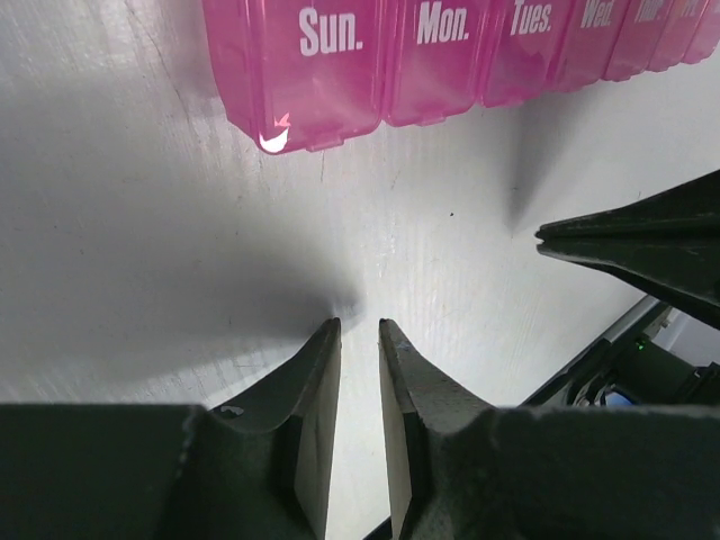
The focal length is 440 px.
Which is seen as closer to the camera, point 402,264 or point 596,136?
point 402,264

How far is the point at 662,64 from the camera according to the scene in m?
0.154

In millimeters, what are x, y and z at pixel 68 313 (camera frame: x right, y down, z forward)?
(-64, 8, 95)

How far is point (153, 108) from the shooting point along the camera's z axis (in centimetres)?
8.5

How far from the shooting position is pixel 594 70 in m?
0.130

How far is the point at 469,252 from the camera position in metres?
0.184

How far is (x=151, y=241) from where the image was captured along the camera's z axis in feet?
0.322

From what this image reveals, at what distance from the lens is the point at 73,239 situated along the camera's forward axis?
8.8cm

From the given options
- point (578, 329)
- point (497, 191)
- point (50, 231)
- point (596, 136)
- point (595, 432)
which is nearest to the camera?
point (595, 432)

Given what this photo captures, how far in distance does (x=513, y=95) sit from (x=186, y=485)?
0.375 ft

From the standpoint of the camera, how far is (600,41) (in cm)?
12.2

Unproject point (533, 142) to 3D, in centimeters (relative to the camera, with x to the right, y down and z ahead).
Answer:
(6.8, -5.3, 17.3)

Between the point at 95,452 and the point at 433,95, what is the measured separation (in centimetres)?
8.9

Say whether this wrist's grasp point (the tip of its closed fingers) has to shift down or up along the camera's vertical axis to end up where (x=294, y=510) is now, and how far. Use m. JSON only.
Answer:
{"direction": "down", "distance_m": 0.018}

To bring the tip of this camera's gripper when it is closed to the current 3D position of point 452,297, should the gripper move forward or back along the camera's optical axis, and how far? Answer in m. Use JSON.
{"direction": "forward", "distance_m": 0.045}

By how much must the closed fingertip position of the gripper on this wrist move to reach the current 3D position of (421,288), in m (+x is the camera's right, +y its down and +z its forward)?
(0.025, -0.013, 0.026)

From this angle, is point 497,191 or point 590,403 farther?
point 590,403

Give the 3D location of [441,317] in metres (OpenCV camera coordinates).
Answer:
(0.035, 0.018, 0.199)

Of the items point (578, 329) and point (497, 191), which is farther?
point (578, 329)

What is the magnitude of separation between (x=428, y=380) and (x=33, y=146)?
0.085 m

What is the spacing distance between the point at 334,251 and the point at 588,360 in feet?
1.212

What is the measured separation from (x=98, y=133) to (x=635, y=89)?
8.72 inches

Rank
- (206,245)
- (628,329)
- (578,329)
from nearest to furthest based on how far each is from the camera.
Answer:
1. (206,245)
2. (578,329)
3. (628,329)

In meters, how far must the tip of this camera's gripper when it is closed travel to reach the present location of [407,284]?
0.031

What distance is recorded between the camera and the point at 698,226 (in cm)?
12.6

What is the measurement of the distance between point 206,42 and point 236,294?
0.062 m

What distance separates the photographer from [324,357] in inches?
4.25
